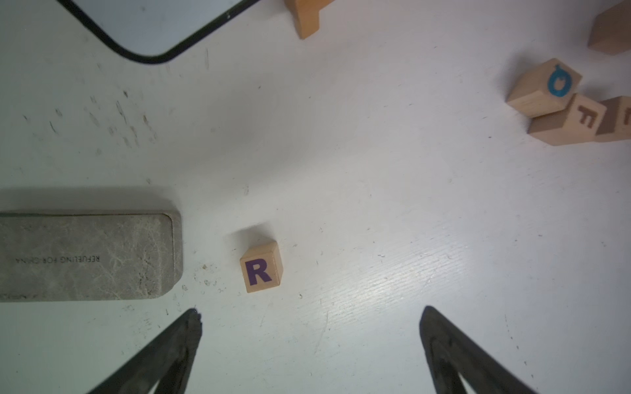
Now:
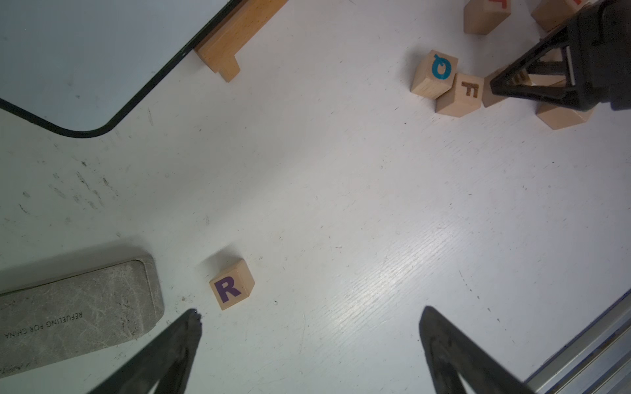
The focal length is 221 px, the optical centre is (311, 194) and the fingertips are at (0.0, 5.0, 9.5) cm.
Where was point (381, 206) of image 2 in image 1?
[438, 223]
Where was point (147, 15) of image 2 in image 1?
out of view
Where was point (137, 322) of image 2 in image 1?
[156, 283]
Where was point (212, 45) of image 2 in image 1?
out of view
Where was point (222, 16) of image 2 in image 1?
out of view
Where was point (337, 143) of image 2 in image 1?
[406, 141]
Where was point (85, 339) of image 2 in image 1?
[99, 285]
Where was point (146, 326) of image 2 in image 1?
[164, 288]
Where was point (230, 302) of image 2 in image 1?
[257, 286]
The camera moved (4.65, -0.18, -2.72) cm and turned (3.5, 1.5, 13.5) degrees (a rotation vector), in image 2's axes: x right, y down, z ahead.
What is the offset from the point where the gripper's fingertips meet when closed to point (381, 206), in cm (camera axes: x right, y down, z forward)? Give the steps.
In image 1: (438, 223)
Lens distortion: small
Without the rotation = (438, 223) rotated by (-3.5, -1.5, -13.5) degrees = (436, 207)
Disparity in x = 436 - 381 = 55 px
Pixels from centre = 436 - 311 = 125 px
Depth = (focal length * move right - pixels from centre * move ahead) / disparity = (221 * 4.65 - 125 * (-2.72)) / 55 = (1027.65 - (-340)) / 55 = 1367.65 / 55 = 24.9 cm
Right of the camera = (x - centre x) * depth / focal length = (381 - 311) * 24.9 / 221 = 7.9 cm
Down from the camera = (y - centre y) * depth / focal length = (206 - 194) * 24.9 / 221 = 1.4 cm
Offset = (right, down, depth) - fingertips = (7.9, 1.4, 24.9) - (0.0, 5.0, 9.5) = (7.9, -3.6, 15.4) cm
Between the fingers? no
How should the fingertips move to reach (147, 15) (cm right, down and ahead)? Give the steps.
In image 1: out of view, so can't triangulate
Depth: about 15.9 cm
Right of the camera: about -11.8 cm
Down from the camera: about -12.0 cm
Offset = (right, down, depth) - fingertips = (-11.8, -12.0, 15.9) - (0.0, 5.0, 9.5) = (-11.8, -17.0, 6.4) cm
Between the fingers? no
